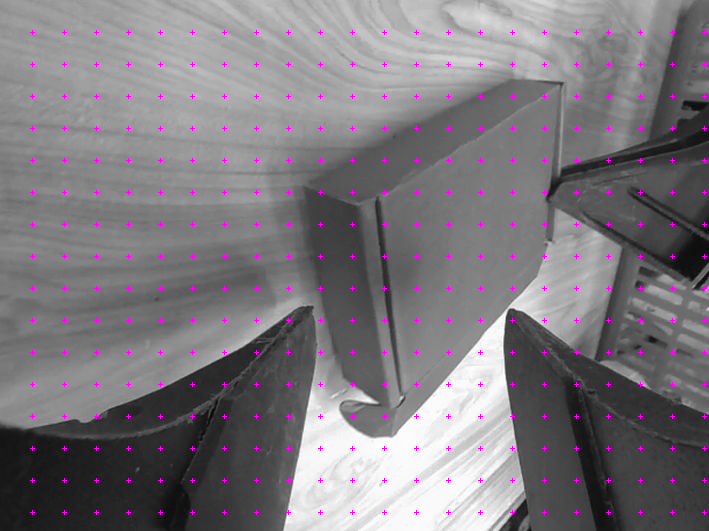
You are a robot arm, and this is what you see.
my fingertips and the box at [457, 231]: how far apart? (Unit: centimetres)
3.9
